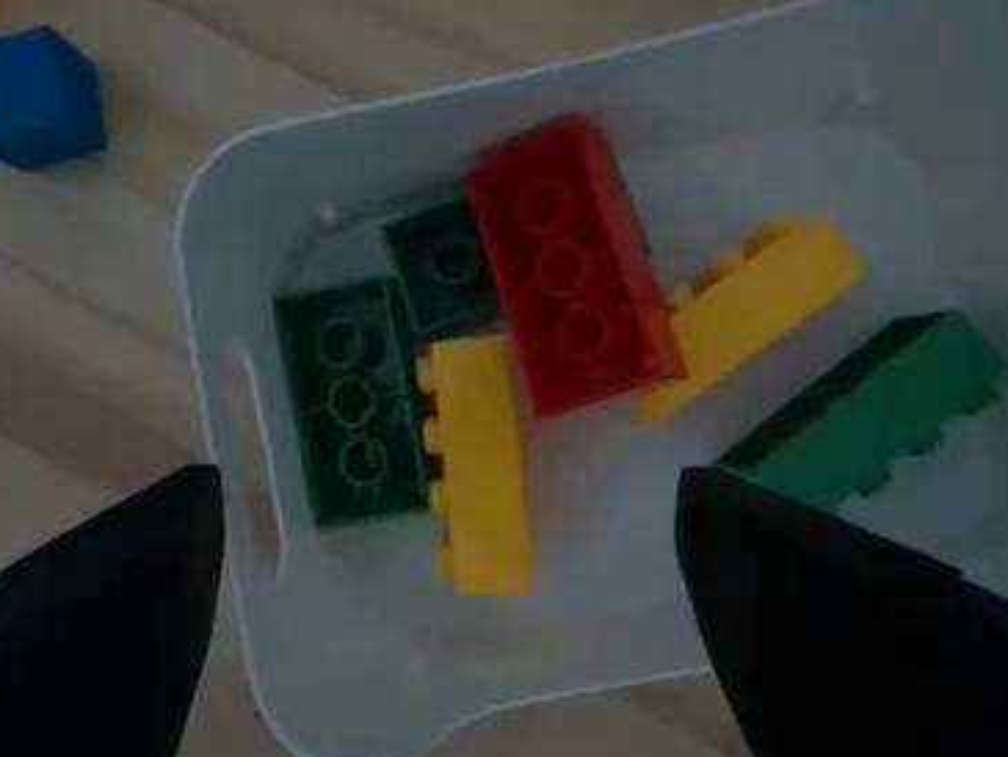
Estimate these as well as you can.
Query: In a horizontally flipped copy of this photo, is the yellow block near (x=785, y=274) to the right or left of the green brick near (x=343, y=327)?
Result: left
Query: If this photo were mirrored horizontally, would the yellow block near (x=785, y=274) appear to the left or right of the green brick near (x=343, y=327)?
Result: left
